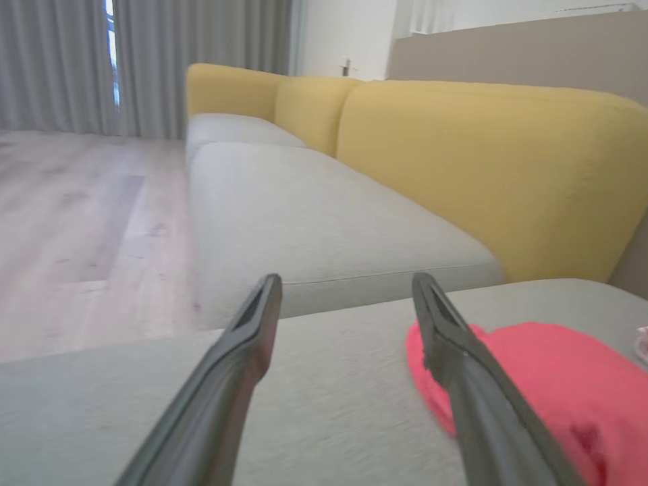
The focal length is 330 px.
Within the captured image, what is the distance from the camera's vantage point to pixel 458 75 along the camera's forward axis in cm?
126.1

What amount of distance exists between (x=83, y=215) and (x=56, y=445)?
4.812 ft

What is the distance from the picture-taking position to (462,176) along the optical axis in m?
0.822

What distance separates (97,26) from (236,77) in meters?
1.291

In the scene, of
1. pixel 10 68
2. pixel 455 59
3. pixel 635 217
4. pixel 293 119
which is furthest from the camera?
pixel 10 68

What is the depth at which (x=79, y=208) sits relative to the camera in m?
1.446

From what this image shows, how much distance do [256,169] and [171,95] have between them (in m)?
2.599

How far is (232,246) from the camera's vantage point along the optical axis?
0.554m

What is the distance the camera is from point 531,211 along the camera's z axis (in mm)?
651

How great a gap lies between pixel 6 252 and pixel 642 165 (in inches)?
67.32

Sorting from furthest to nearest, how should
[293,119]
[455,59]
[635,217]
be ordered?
[293,119], [455,59], [635,217]

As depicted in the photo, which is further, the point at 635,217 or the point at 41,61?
the point at 41,61

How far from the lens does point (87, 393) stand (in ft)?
0.763

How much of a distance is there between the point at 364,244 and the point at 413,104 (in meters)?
0.655

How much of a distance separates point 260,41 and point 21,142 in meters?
2.026

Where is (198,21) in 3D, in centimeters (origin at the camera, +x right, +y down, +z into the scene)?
(-104.5, -185.5, 286.2)

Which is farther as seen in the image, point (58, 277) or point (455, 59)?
point (455, 59)

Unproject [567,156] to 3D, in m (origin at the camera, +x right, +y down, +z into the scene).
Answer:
(0.459, -0.165, 0.593)

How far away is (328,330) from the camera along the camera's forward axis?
0.324 m

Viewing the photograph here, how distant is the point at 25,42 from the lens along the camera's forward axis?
8.294ft

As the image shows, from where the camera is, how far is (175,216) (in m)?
1.495

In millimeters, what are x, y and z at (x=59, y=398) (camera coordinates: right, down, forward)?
(-183, 108, 227)

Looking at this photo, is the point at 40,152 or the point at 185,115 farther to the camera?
the point at 185,115
